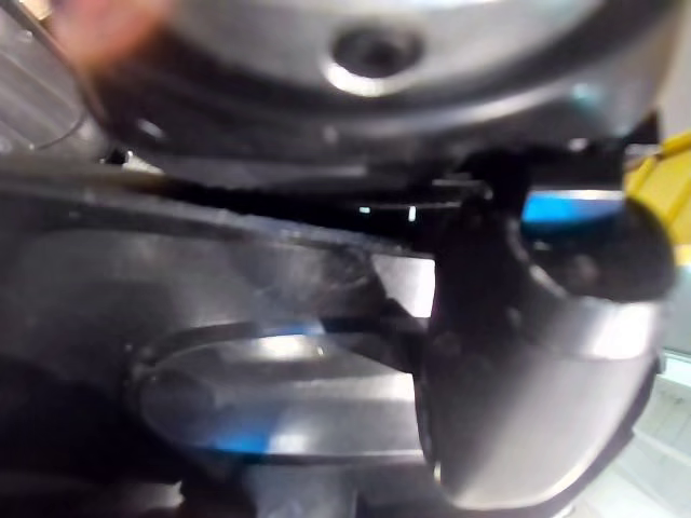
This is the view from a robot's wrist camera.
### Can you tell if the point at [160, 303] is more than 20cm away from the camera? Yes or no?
No

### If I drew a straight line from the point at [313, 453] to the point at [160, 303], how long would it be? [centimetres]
7cm

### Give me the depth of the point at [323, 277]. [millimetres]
88mm

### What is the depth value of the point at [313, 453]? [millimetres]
108mm

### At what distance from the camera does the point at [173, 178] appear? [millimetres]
73mm

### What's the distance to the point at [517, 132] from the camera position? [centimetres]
5cm

